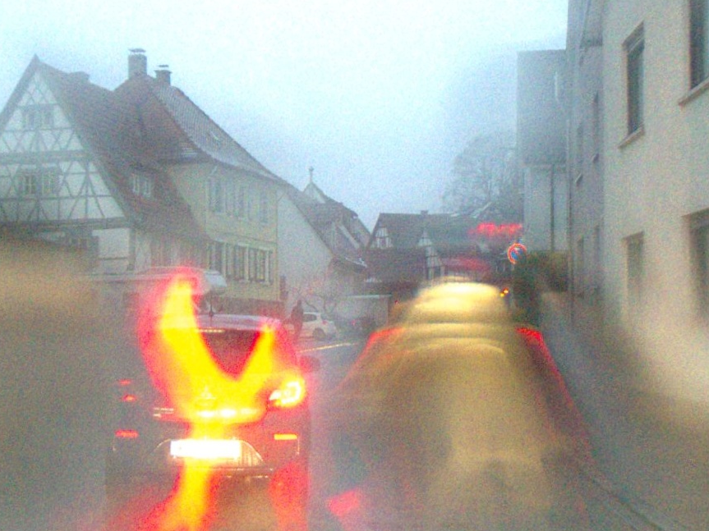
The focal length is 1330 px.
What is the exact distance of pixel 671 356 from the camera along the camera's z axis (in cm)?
1738

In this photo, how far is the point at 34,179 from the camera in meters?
51.3

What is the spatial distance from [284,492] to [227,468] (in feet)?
1.45

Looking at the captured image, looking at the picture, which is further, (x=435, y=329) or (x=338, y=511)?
(x=435, y=329)

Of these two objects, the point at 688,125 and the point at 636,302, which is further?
the point at 636,302

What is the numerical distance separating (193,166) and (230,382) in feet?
159

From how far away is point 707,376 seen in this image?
51.2ft

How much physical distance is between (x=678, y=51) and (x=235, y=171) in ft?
145

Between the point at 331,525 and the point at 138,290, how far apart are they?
3541cm

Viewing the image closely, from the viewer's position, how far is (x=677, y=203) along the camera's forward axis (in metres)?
16.8

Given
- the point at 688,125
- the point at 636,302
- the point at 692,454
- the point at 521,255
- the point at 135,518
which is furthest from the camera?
the point at 521,255

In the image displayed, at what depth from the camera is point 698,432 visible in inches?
620

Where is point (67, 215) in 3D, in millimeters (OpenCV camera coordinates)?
(-11092, -1865, 50818)

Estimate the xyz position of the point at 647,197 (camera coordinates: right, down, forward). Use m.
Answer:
(4.04, -0.90, 18.77)

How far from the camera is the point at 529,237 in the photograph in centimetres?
4206

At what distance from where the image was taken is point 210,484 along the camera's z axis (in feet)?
31.0

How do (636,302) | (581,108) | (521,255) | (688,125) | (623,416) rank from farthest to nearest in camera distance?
(521,255) → (581,108) → (636,302) → (623,416) → (688,125)

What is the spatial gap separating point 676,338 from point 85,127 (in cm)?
3776

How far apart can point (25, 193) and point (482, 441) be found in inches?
1493

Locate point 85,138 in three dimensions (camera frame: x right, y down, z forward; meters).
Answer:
(-10.45, -4.70, 50.90)

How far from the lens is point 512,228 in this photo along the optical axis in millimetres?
42113

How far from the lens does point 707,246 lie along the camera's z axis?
16.5 m

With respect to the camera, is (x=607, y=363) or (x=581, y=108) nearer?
(x=607, y=363)
